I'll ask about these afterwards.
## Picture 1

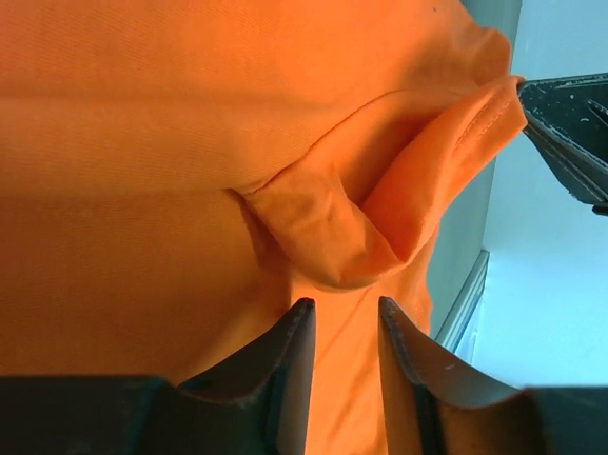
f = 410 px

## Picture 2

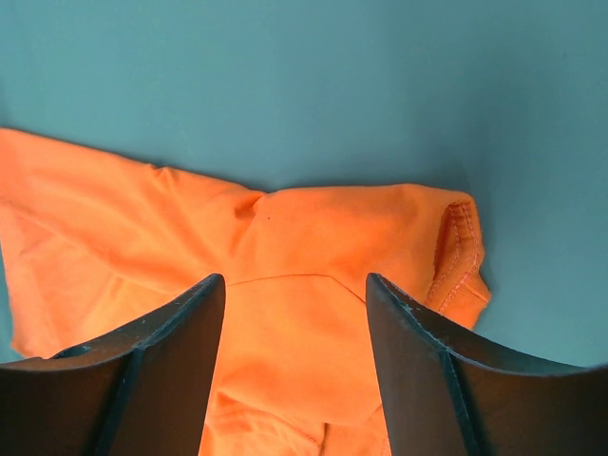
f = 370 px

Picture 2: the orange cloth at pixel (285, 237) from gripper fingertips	74 mm
